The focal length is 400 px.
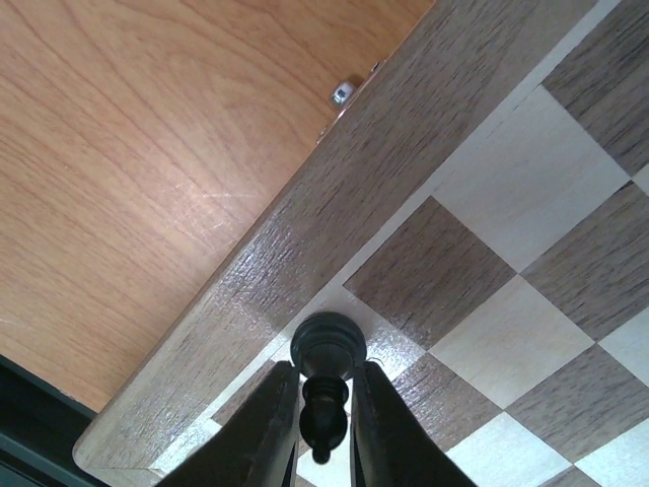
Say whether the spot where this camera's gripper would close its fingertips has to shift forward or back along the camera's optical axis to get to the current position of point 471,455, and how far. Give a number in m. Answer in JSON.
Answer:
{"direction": "forward", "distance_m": 0.022}

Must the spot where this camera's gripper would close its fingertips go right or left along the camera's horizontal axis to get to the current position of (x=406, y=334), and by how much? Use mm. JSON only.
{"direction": "right", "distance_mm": 20}

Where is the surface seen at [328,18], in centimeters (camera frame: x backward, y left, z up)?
(-9.9, -0.1, 5.6)

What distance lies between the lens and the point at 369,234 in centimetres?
9.4

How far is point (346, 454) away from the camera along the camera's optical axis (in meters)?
0.121

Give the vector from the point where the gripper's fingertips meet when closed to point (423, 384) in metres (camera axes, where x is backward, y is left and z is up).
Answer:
(-0.014, -0.026, -0.005)

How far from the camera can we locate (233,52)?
0.339 feet

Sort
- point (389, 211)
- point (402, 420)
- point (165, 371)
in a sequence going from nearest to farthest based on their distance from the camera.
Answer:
1. point (402, 420)
2. point (389, 211)
3. point (165, 371)

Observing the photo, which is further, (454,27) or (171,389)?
(171,389)

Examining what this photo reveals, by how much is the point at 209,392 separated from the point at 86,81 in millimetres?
94

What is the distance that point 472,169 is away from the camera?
87 millimetres

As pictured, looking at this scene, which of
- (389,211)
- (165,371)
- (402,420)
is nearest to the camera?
(402,420)

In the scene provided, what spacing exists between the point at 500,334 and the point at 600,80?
0.201 ft

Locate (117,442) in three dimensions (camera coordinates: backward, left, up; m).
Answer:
(-0.126, 0.067, -0.064)

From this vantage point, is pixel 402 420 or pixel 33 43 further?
pixel 33 43

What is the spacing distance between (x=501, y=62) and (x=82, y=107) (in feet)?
0.356

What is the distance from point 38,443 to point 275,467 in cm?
17.1

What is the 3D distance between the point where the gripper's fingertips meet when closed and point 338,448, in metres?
0.039

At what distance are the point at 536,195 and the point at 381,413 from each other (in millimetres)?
58

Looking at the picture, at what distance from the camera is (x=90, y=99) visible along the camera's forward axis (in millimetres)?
110

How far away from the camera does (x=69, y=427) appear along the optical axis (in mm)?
181

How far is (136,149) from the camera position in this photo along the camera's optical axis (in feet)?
0.376

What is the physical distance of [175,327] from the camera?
0.355ft

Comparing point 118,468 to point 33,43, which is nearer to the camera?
point 33,43

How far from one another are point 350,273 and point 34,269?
0.109 m

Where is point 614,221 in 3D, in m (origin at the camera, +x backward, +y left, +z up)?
(-0.088, -0.065, 0.005)

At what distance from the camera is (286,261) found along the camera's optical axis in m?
0.098
